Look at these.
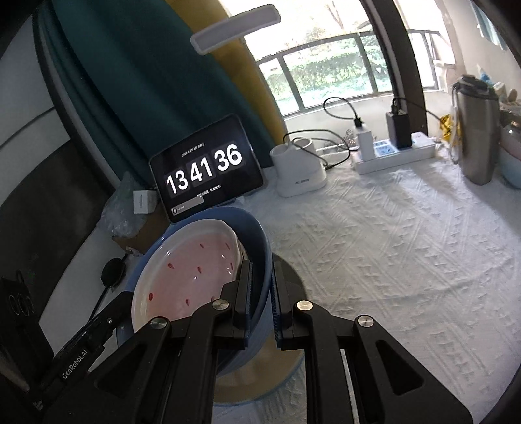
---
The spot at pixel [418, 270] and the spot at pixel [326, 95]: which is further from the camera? The spot at pixel [326, 95]
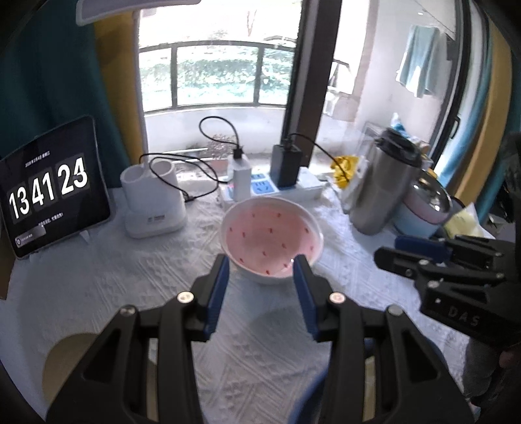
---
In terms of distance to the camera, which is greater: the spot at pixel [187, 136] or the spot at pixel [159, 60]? The spot at pixel [187, 136]
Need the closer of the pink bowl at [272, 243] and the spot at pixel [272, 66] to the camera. The pink bowl at [272, 243]
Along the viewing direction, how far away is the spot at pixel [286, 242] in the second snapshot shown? 10.6 in
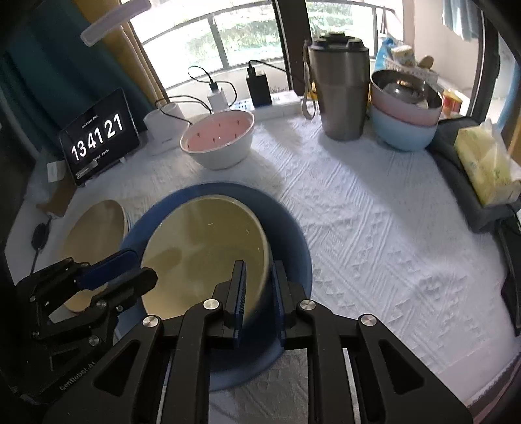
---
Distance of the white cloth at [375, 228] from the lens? 7.6 in
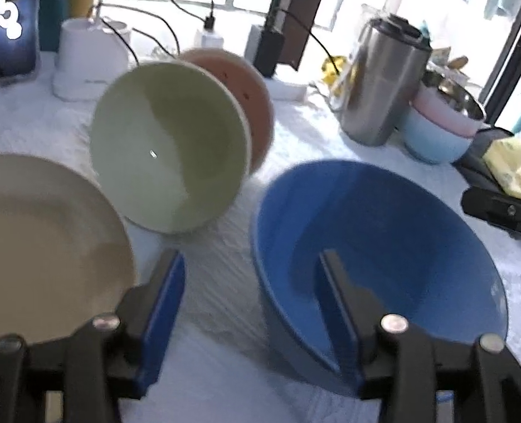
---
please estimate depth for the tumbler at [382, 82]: 14.4 in
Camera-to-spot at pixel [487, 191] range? 6.6 in
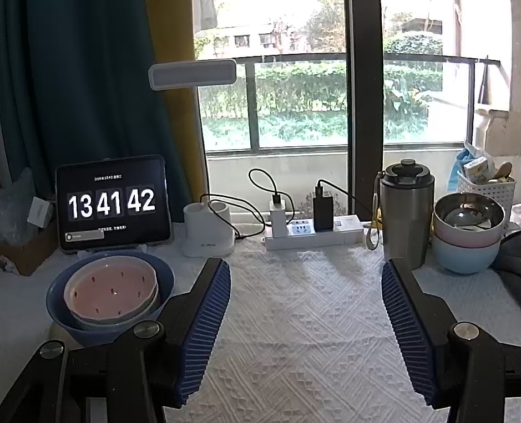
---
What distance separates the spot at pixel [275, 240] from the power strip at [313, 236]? 2.7 in
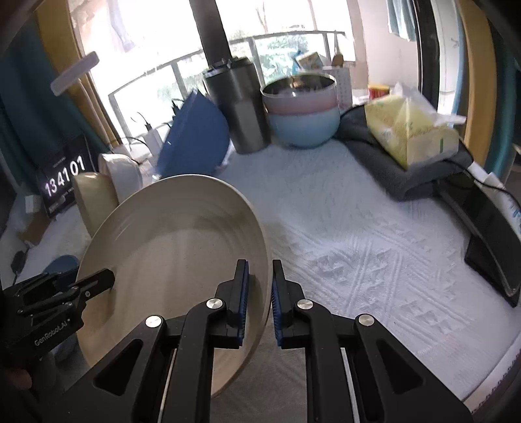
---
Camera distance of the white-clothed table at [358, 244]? 6.5 in
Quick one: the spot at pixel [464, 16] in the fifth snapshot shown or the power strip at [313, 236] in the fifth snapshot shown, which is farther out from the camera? The spot at pixel [464, 16] in the fifth snapshot shown
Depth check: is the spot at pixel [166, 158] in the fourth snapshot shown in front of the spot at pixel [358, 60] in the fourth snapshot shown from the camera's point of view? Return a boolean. True
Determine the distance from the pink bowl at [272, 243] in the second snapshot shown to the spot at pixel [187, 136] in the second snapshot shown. 66.9 in
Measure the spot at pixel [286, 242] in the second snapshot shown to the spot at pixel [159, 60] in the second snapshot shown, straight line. 69.6 in
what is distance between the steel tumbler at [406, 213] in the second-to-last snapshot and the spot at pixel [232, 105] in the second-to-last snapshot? 60.4 in
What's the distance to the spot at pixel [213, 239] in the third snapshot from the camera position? 6.9 in
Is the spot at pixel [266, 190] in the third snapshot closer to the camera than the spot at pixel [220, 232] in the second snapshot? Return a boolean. False
